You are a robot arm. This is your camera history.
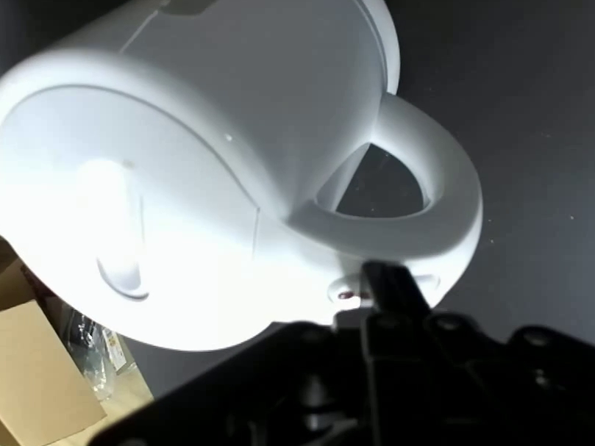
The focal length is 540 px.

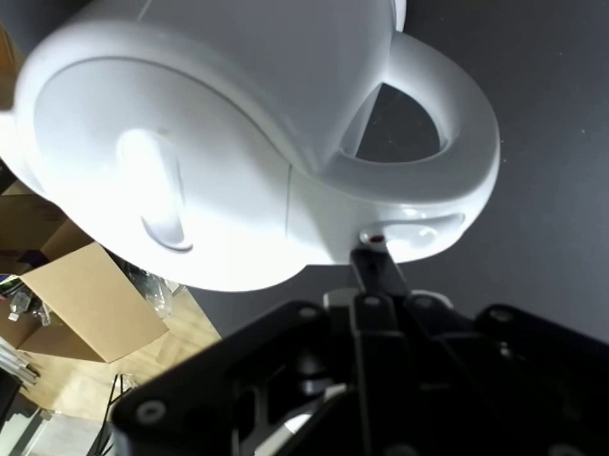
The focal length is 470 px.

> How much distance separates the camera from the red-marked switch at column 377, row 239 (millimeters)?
Looks like 160 mm.
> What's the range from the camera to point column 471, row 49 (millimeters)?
Estimated at 283 mm.
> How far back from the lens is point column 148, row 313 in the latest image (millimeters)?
Around 1752 mm.
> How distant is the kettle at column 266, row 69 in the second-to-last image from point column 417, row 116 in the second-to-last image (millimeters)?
Estimated: 102 mm.
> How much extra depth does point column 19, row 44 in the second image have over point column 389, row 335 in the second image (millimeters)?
Depth difference is 264 mm.
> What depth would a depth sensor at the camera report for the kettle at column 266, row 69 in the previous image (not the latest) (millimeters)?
179 mm or so.
